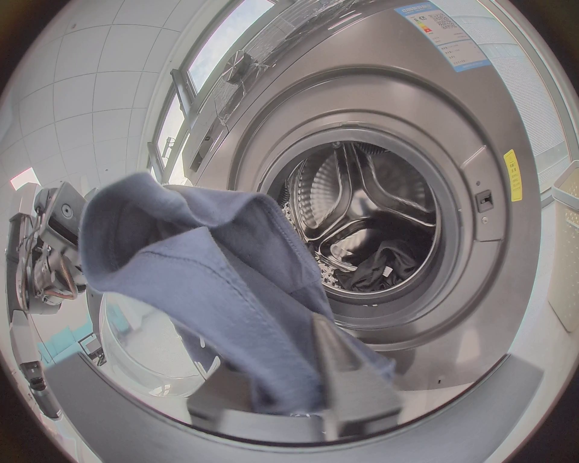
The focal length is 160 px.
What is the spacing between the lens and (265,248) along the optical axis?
0.423 ft

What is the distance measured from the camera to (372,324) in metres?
0.221

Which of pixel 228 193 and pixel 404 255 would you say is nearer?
pixel 228 193

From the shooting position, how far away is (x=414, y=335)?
0.188 metres

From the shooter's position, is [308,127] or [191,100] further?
[191,100]

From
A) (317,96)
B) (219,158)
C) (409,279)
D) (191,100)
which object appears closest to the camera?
(317,96)

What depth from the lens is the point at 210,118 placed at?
0.779 feet

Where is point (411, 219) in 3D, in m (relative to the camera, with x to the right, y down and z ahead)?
(0.347, -0.031, 0.376)

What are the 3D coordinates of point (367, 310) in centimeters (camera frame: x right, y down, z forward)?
(14.6, 14.9, 25.3)

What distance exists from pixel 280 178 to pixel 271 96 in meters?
0.123

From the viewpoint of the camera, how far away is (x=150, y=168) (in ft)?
7.667

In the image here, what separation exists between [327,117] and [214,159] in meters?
0.231

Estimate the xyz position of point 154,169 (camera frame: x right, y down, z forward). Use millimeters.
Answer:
(-2572, -1176, 2276)

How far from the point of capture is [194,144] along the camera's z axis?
0.952 feet

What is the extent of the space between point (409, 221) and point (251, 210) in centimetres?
45.7

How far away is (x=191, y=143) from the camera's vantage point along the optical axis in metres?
0.299

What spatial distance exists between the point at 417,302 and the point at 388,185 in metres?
0.321

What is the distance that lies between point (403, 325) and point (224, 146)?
0.434m

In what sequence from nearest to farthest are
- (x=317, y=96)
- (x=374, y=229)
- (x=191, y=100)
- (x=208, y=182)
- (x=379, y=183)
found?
(x=317, y=96)
(x=208, y=182)
(x=379, y=183)
(x=374, y=229)
(x=191, y=100)

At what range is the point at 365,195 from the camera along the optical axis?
16.40 inches

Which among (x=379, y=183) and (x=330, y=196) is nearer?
(x=379, y=183)

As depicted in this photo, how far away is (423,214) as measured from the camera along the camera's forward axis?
14.06 inches

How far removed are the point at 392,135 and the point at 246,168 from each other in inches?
8.82
